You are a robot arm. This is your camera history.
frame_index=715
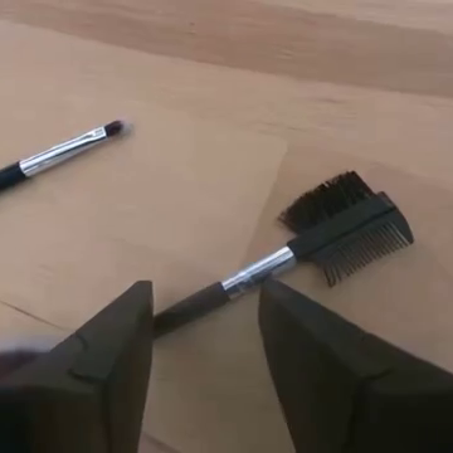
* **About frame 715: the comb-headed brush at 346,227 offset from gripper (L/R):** 1.4 inches right.
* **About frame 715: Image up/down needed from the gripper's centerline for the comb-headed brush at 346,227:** Up.
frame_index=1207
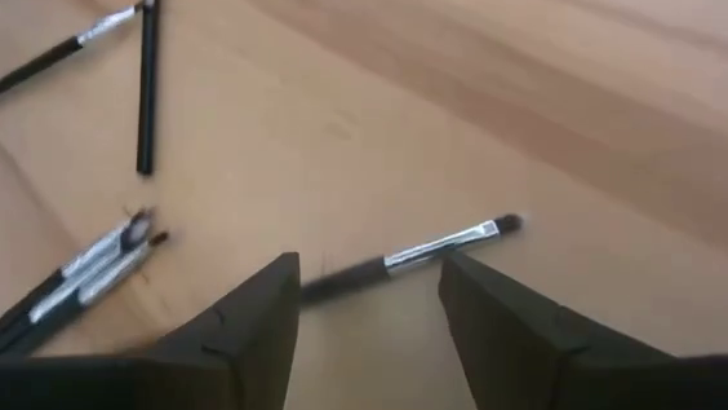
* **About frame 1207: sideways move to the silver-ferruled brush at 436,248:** 0.6 inches right.
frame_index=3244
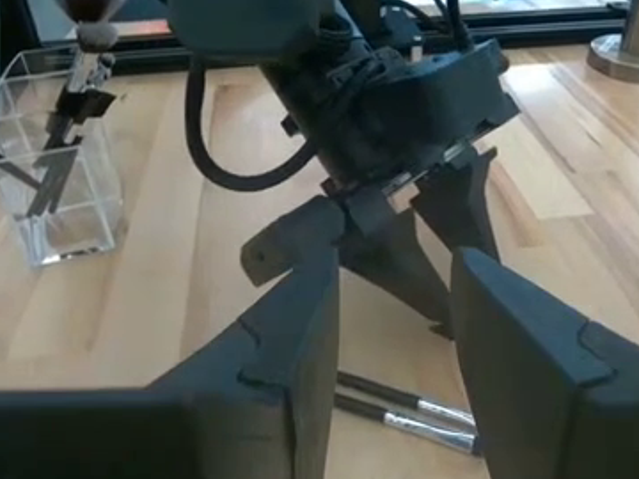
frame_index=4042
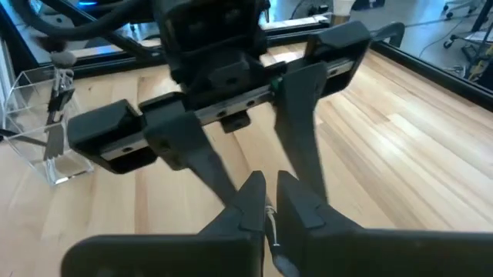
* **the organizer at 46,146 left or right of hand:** Left.
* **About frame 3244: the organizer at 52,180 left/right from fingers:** 7.6 inches left.
